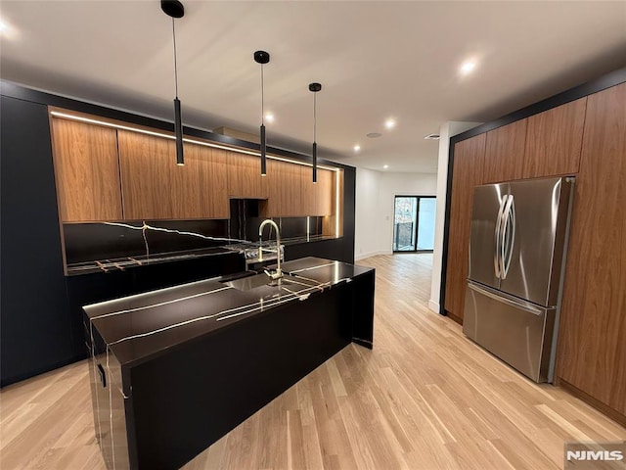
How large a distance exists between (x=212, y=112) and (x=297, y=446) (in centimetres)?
346

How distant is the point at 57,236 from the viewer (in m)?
2.35

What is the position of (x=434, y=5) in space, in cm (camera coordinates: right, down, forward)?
(71, -133, 149)

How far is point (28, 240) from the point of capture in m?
2.21

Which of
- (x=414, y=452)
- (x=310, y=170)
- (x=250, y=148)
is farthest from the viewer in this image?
(x=310, y=170)

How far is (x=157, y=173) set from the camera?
3041 millimetres

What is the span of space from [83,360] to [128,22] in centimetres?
303

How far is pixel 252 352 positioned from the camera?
1.87 meters

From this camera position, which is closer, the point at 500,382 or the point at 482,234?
the point at 500,382

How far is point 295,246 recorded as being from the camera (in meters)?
4.59

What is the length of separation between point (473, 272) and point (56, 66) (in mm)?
4442

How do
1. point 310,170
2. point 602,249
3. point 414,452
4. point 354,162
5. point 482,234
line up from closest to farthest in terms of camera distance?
point 414,452, point 602,249, point 482,234, point 310,170, point 354,162

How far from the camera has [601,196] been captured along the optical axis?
1.90 m

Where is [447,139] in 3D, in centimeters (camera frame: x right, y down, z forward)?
(182, -129, 347)

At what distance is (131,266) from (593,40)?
4374mm

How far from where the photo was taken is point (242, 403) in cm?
183

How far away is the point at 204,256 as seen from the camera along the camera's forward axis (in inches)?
133

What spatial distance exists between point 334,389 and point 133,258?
2.77 metres

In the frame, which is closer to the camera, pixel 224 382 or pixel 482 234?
pixel 224 382

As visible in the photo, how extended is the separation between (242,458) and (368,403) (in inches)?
38.6

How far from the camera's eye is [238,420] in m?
1.81

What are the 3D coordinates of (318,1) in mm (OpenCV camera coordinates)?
(31, -1338, 1475)

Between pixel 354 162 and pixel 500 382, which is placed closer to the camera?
pixel 500 382
